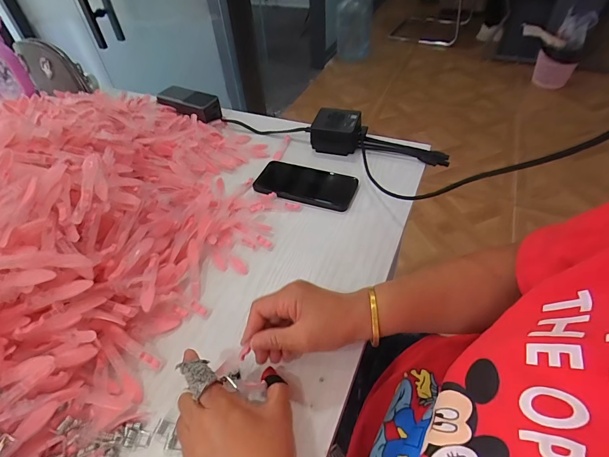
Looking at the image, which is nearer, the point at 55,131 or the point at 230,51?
the point at 55,131

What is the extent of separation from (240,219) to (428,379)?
317mm

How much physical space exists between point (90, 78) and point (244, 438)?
82.9 cm

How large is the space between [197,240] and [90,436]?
0.782 ft

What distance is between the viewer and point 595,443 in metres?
0.19

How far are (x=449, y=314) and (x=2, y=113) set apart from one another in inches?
22.85

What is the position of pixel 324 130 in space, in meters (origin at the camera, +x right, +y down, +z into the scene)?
(0.034, -0.169, 0.605)

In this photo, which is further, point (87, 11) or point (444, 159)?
point (87, 11)

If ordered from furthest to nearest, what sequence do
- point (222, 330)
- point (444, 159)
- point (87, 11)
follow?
point (87, 11) → point (444, 159) → point (222, 330)

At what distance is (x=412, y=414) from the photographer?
365mm

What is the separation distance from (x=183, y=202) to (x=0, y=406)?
12.45 inches

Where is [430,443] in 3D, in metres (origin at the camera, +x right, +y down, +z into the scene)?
(0.095, 0.162, 0.266)

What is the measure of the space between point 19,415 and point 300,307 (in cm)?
25.6

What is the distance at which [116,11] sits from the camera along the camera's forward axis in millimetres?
1844

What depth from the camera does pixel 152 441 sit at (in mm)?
328

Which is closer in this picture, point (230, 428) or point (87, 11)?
point (230, 428)

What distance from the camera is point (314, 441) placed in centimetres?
32.3

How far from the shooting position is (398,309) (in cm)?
33.8

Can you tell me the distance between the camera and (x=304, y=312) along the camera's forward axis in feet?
1.06

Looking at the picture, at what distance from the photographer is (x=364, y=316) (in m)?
0.33

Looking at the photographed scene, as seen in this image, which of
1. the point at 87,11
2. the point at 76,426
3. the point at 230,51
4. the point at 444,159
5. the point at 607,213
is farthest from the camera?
the point at 87,11

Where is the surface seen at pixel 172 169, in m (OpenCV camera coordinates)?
(-0.215, -0.096, 0.576)

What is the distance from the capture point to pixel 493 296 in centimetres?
35.9
